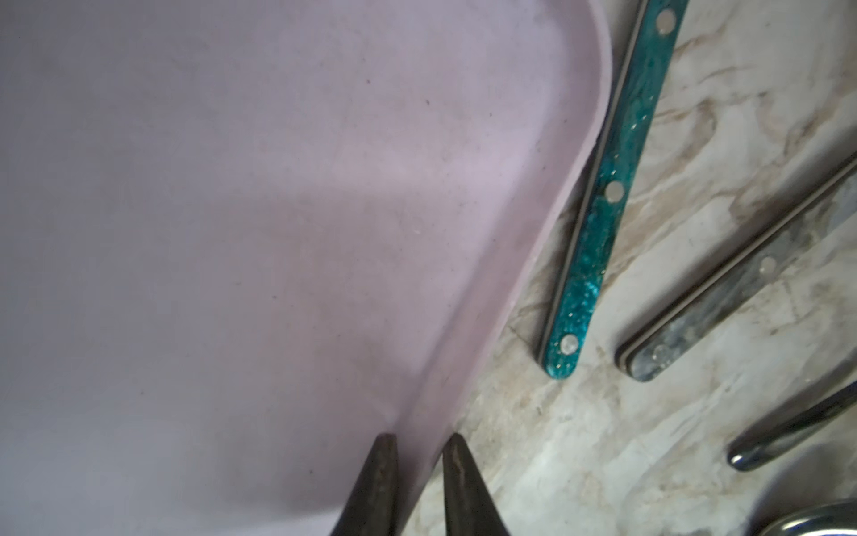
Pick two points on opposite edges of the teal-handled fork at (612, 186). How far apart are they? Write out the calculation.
Physical size ≈ 1.3 cm
Opposite edges: (588, 179), (629, 191)
Size in pixels = √((629 - 588)² + (191 - 179)²) = 43 px
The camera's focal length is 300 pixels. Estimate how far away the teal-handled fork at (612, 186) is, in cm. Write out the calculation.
Distance from the camera = focal length × physical size / size in pixels = 300 × 1.3 / 43 = 9.1 cm
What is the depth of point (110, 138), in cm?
7.6
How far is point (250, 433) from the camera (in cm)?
8.8
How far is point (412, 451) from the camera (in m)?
0.088
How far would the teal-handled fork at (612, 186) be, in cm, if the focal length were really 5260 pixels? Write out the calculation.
Distance from the camera = focal length × physical size / size in pixels = 5260 × 1.3 / 43 = 159.0 cm
